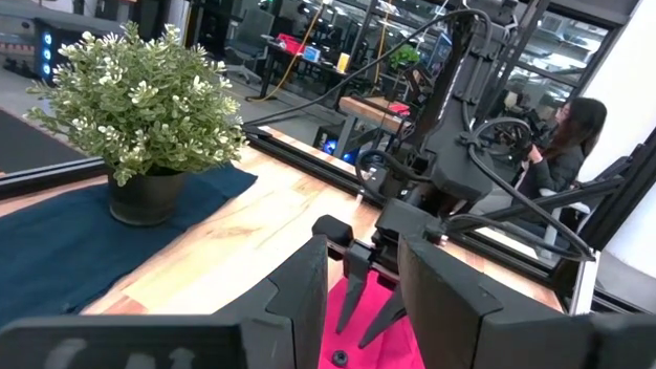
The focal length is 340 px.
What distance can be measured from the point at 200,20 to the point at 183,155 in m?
5.497

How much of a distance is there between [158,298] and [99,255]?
0.080 metres

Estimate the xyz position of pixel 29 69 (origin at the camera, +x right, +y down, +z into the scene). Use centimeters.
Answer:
(-247.1, -95.1, 281.7)

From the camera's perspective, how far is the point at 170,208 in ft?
1.412

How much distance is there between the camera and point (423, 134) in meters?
0.590

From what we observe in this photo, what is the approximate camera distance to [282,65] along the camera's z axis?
4286 millimetres

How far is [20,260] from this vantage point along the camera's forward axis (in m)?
0.306

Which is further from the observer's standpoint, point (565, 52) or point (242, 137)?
point (565, 52)

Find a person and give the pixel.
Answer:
(570, 138)

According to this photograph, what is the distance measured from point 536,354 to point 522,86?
16.876 ft

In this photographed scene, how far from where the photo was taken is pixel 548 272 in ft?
2.217

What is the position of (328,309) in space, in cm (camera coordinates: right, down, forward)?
(0.1, 14.6, 39.4)

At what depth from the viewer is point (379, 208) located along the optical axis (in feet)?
2.361

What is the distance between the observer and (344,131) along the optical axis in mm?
2045

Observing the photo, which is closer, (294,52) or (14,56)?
(14,56)

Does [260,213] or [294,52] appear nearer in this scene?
[260,213]

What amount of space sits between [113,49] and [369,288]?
0.390m

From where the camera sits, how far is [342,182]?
0.745 m
